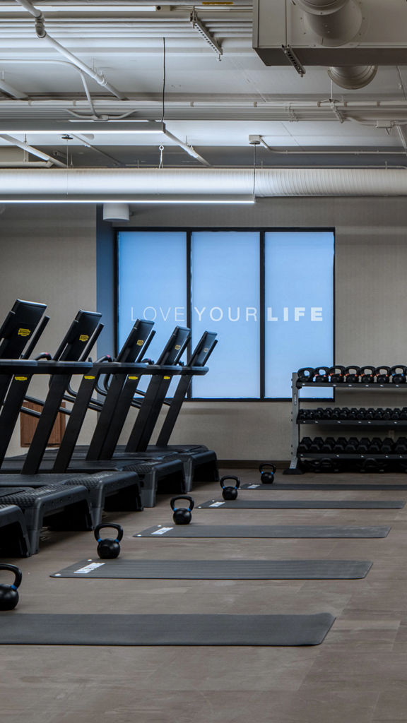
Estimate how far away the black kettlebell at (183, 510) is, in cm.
680.1
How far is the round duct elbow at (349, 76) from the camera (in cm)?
652.7
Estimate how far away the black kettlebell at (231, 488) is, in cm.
825.8
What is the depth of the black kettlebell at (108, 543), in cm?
540.2
